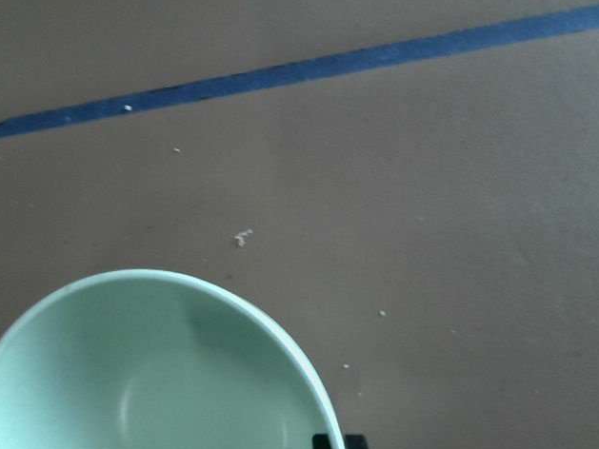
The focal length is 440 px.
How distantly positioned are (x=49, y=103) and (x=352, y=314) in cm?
19.4

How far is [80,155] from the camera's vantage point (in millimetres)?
230

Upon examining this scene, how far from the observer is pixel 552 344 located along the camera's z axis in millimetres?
183

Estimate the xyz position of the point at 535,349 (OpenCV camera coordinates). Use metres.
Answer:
(0.099, 0.053, 0.184)

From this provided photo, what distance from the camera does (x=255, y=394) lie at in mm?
190

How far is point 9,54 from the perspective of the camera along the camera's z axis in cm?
24.2

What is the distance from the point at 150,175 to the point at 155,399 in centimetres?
10.6

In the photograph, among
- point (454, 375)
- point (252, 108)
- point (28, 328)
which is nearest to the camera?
point (28, 328)

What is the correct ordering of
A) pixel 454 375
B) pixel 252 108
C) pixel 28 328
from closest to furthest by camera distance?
pixel 28 328 < pixel 454 375 < pixel 252 108

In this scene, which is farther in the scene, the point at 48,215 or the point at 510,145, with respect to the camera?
the point at 48,215

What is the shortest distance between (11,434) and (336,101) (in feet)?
0.632

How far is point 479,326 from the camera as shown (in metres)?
0.189

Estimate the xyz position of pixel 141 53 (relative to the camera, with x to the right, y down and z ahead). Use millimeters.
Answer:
(-81, -88, 227)

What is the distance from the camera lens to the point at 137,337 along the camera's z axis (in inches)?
7.25

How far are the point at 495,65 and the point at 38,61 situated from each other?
23.3 cm

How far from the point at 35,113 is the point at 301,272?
0.551 feet

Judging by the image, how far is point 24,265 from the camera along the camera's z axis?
234 millimetres

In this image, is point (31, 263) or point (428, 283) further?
point (31, 263)

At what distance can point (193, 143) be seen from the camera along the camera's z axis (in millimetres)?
219

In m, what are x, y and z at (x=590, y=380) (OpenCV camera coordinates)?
(0.120, 0.064, 0.180)

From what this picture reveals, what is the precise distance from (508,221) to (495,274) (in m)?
0.024

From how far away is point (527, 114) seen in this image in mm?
190

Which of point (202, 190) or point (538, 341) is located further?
point (202, 190)
